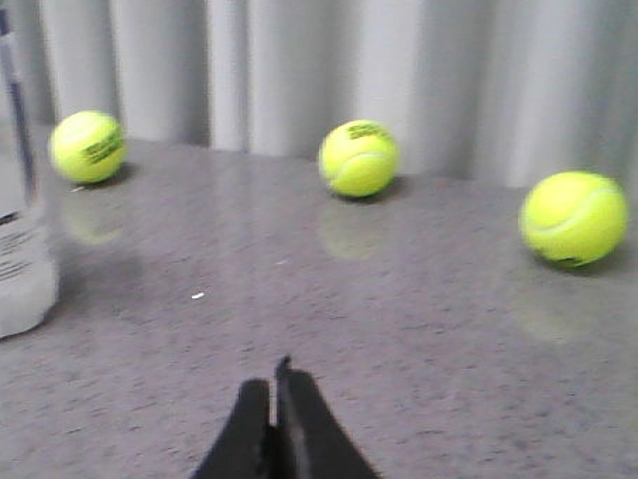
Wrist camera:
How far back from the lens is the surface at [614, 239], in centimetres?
About 51.3 centimetres.
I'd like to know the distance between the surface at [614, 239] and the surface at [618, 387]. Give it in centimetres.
About 13.7 centimetres.
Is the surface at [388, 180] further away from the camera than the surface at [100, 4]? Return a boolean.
False
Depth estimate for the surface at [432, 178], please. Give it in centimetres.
About 67.7 centimetres.
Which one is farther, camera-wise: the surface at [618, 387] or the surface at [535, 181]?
The surface at [535, 181].
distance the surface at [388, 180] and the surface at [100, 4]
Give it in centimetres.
About 38.0 centimetres.
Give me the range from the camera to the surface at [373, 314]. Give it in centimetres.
About 47.2 centimetres.
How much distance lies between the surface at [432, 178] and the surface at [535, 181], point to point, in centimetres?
About 9.2 centimetres.
